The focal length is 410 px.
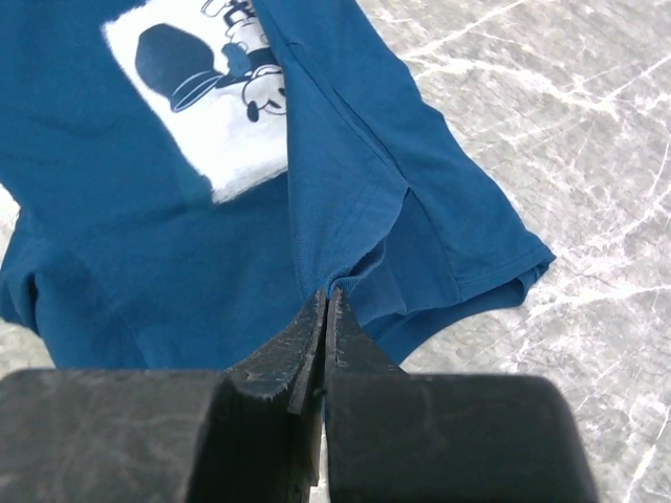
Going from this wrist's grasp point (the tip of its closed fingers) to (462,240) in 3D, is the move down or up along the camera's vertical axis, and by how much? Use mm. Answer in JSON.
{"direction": "up", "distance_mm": 25}

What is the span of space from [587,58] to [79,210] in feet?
1.446

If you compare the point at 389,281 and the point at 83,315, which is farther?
the point at 389,281

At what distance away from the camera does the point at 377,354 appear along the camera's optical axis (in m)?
0.089

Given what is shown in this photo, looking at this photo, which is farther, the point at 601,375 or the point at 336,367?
the point at 601,375

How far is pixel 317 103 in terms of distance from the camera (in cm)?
29.5

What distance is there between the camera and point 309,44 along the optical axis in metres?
0.318

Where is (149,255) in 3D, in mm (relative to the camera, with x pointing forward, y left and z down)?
(276, 131, 4)

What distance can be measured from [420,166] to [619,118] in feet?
0.675

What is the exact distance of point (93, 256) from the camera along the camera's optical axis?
26.3 cm

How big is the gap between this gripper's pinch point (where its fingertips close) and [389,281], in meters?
0.159

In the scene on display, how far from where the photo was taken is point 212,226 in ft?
0.972

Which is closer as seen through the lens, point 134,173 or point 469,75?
point 134,173

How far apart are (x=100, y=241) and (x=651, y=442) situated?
437 millimetres

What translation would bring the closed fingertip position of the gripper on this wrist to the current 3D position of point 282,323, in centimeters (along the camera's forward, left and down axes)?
(14.4, 3.8, 3.4)

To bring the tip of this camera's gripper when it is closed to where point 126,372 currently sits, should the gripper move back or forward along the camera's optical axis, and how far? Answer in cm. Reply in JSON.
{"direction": "back", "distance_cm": 11.5}

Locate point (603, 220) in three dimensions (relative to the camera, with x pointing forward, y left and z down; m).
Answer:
(0.349, -0.222, -0.025)

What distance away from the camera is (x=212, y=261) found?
29.3 cm

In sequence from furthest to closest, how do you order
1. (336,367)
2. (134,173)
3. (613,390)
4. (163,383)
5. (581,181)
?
1. (581,181)
2. (613,390)
3. (134,173)
4. (336,367)
5. (163,383)

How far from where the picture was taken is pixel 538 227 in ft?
1.115

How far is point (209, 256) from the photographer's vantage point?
29.3 centimetres

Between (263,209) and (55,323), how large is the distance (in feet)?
0.489

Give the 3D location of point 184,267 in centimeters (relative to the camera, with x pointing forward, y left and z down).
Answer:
(28.7, 11.1, 1.3)

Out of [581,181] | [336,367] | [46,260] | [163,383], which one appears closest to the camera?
[163,383]

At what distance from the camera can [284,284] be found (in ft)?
0.976

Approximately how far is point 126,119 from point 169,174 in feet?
0.183

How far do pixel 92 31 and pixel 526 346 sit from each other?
1.372 ft
